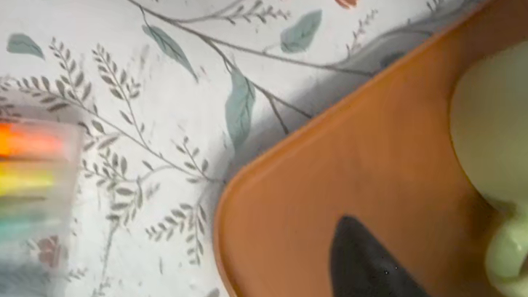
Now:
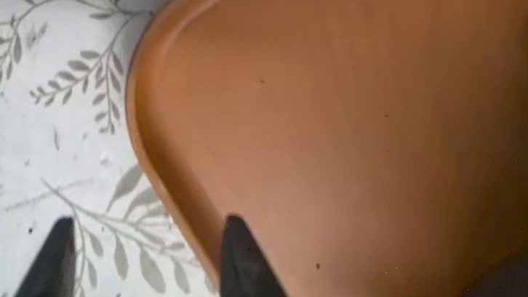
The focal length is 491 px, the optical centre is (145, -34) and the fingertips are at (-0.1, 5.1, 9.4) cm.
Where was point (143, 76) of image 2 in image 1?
[221, 220]
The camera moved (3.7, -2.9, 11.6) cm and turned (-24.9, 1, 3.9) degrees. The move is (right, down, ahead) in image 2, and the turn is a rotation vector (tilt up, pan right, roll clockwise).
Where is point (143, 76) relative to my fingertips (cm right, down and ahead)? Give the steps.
In image 1: (221, 220)
Lens distortion: small, but non-square pixels can throw off triangulation
Estimated depth ≈ 14.6 cm
Right of the camera ≈ -0.1 cm
Down from the camera ≈ 3.0 cm
Offset = (right, down, depth) - fingertips = (-0.1, 3.0, 14.6) - (-0.1, 5.1, 9.4) = (0.0, -2.1, 5.2) cm
Would closing now pinch that exact spot? no
